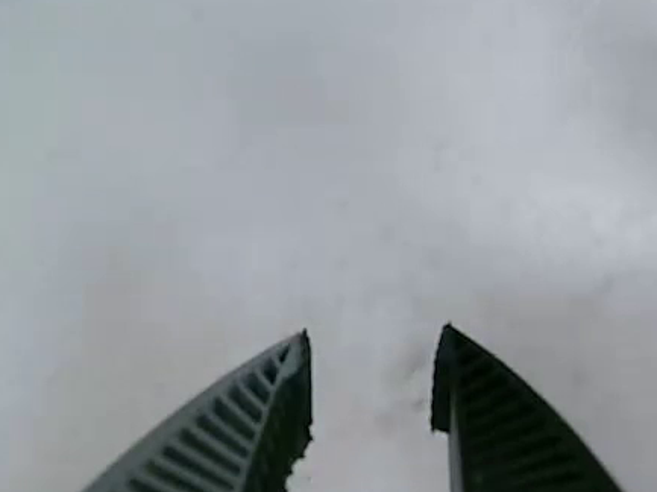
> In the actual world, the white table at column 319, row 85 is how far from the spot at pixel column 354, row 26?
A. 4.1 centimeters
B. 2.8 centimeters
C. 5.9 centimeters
A
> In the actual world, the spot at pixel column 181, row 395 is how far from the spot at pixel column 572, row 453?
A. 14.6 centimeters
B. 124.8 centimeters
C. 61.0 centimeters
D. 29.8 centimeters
A
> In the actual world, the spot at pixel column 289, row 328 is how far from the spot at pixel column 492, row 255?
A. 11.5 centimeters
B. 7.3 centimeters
B
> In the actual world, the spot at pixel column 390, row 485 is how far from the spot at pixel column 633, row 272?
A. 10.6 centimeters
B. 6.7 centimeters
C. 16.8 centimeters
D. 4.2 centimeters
A
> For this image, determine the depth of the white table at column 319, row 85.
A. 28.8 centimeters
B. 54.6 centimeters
A
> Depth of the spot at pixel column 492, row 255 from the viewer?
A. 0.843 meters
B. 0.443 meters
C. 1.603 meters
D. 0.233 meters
D
